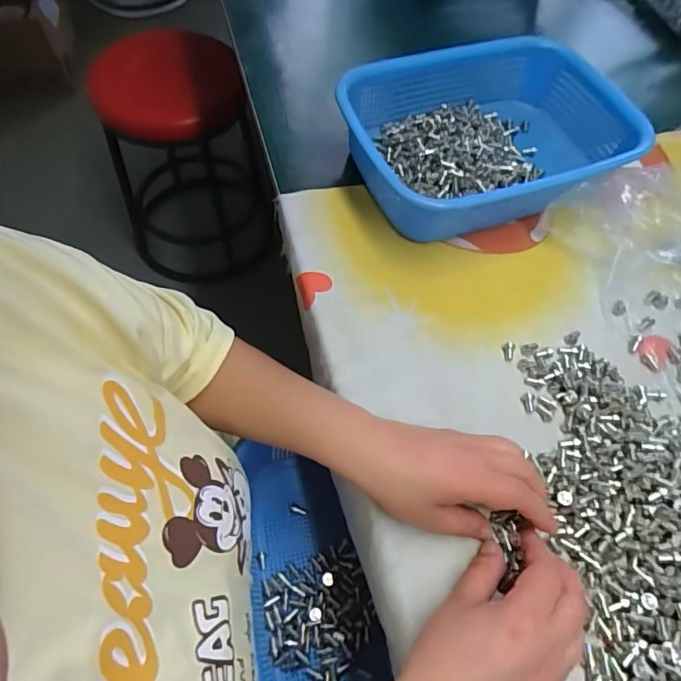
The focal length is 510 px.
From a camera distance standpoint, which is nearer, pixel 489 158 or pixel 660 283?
pixel 660 283

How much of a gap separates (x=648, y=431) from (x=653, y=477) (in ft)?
0.14

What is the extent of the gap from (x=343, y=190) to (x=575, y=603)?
1.370 ft

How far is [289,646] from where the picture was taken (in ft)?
1.44

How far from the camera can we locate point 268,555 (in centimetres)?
47.7

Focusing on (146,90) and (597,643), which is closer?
(597,643)

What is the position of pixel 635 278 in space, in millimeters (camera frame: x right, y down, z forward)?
(283, -59, 487)

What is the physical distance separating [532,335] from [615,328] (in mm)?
79

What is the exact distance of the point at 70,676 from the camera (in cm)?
21.6

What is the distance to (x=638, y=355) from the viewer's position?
45.6 centimetres

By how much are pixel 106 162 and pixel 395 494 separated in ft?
6.50

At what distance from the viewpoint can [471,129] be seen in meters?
0.57

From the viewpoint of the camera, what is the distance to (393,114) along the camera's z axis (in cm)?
58.7

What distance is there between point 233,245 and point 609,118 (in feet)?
3.40

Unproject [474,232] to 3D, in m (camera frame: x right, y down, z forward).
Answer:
(0.134, -0.108, 0.511)

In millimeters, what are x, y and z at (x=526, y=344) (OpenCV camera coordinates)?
(164, 3, 451)

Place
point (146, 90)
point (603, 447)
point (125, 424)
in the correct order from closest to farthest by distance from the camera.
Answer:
point (125, 424) → point (603, 447) → point (146, 90)

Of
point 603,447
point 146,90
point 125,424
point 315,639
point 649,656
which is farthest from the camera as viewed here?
point 146,90

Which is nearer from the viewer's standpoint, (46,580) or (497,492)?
(46,580)

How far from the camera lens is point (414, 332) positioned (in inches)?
17.71

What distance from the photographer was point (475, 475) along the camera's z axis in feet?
1.09

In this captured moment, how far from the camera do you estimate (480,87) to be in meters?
0.60

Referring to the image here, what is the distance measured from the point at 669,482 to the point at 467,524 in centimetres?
16.1
